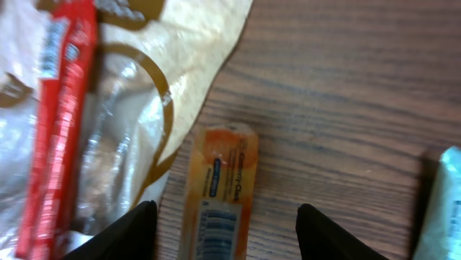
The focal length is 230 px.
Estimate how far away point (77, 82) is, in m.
0.106
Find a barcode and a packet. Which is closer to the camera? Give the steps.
Barcode: at (56, 29), depth ≈ 11.5 cm
Packet: at (220, 184), depth ≈ 8.5 cm
Compare the depths: 8.5 < 11.5
Closer to the camera: packet
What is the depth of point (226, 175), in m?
0.085
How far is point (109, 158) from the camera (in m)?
0.118
